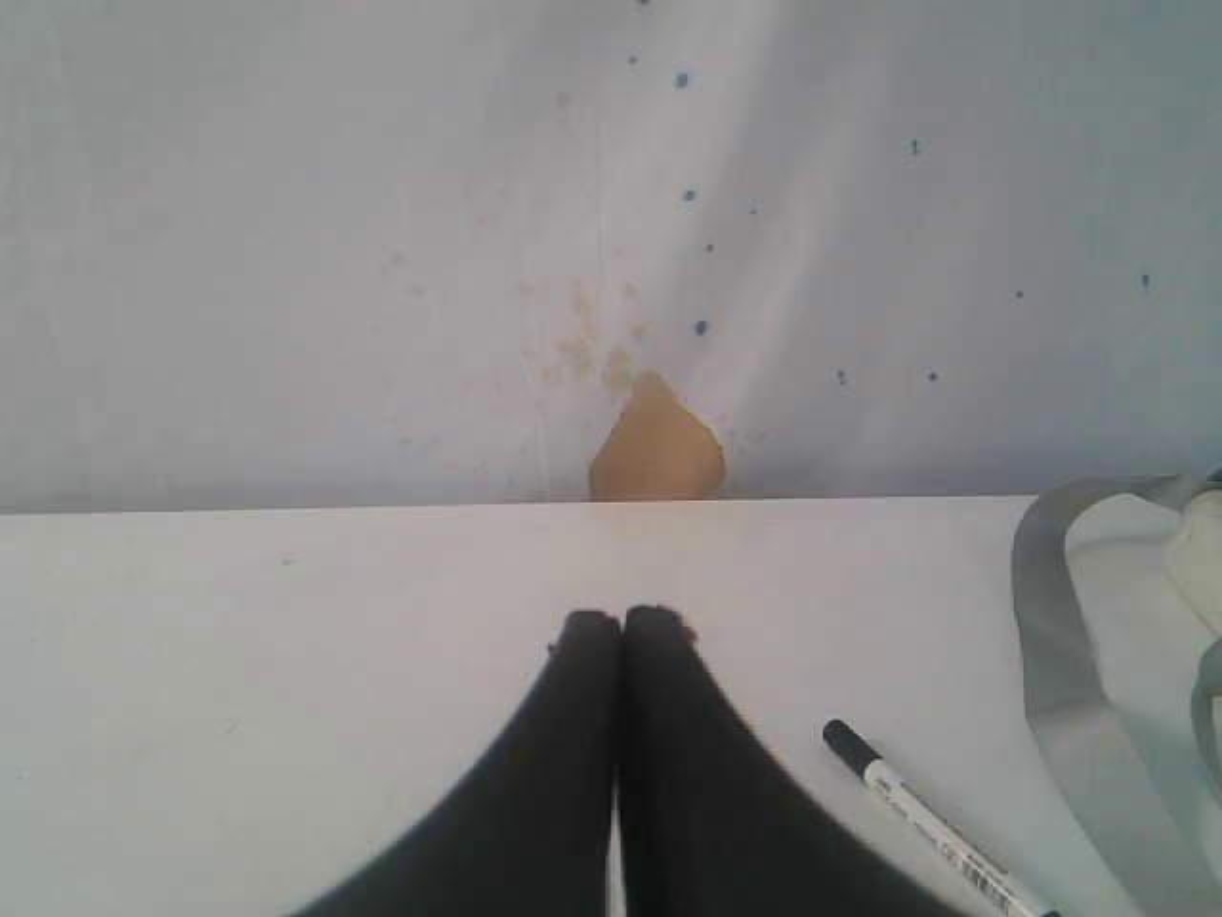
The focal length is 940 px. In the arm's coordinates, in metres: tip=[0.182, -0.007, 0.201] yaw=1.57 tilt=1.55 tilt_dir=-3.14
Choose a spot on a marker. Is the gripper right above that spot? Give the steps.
Marker: pixel (930, 824)
Where the gripper would land: below the image
Gap right in the image ≈ 0.119 m
Gap up in the image ≈ 0.196 m
Image right, in the arm's axes = (cos(yaw), sin(yaw)) = (cos(1.57), sin(1.57)) = (0.001, 1.000)
Image up, in the arm's axes = (-sin(yaw), cos(yaw)) = (-1.000, 0.001)
Move = gap right · image right + gap up · image up = 0.119 · (0.001, 1.000) + 0.196 · (-1.000, 0.001) = (-0.196, 0.119) m
New position = tip + move = (0.182, -0.007) + (-0.196, 0.119) = (-0.014, 0.112) m
Length of the move = √((-0.196)² + 0.119²) = 0.229 m
Lined up (within 0.02 m)? 0.229 ≥ 0.02, so no
